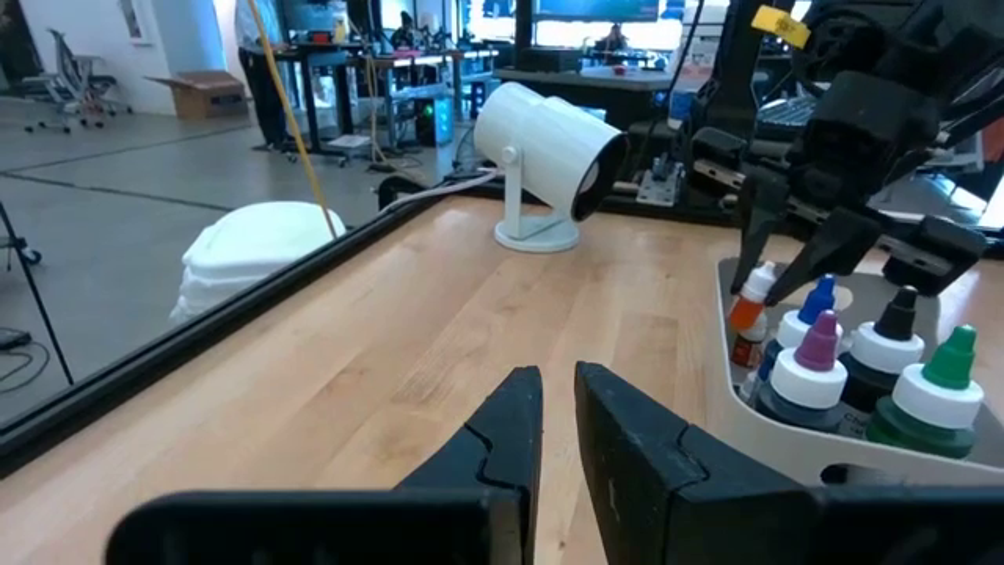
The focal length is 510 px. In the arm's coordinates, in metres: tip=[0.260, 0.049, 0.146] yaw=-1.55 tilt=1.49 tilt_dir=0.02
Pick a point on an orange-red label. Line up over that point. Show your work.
Orange-red label: at (753, 314)
Where the gripper would land: below the image
Error right in the image ~ 0.154 m
Error up in the image ~ 0.202 m
Image right, in the arm's axes = (cos(yaw), sin(yaw)) = (cos(-1.55), sin(-1.55)) = (0.021, -1.000)
Image up, in the arm's axes = (-sin(yaw), cos(yaw)) = (1.000, 0.021)
Move = error right * image right + error up * image up = 0.154 * (0.021, -1.000) + 0.202 * (1.000, 0.021) = (0.205, -0.150) m
Goal = tip + move = (0.260, 0.049) + (0.205, -0.150) = (0.465, -0.101) m
Distance to move = sqrt(0.205**2 + (-0.150)**2) = 0.254 m
Already lined up (within 0.02 m)? 0.254 >= 0.02, so no
